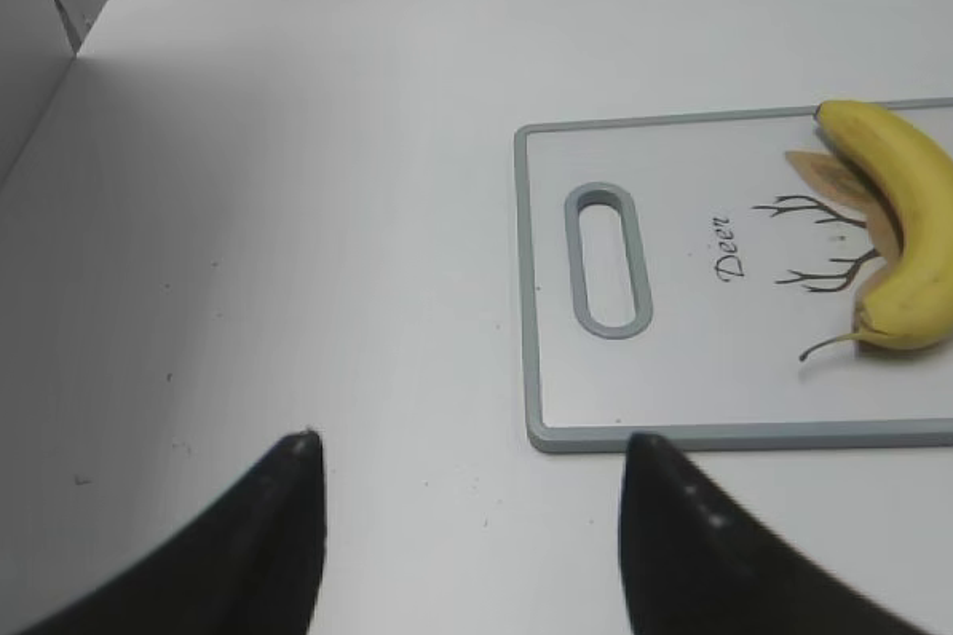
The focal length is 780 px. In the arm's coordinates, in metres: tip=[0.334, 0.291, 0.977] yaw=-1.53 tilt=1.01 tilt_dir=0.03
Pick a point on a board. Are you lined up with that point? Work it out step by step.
Board: pixel (677, 388)
Going straight down, the gripper lands: below the image
Error right in the image ≈ 0.104 m
Error up in the image ≈ 0.140 m
Image right, in the arm's axes = (cos(yaw), sin(yaw)) = (cos(-1.53), sin(-1.53)) = (0.041, -0.999)
Image up, in the arm's axes = (-sin(yaw), cos(yaw)) = (0.999, 0.041)
Move = error right * image right + error up * image up = 0.104 * (0.041, -0.999) + 0.140 * (0.999, 0.041) = (0.144, -0.098) m
Target = tip + move = (0.334, 0.291) + (0.144, -0.098) = (0.478, 0.193) m
Length of the move = sqrt(0.144^2 + (-0.098)^2) = 0.174 m
Lined up (within 0.02 m)? 0.174 >= 0.02, so no
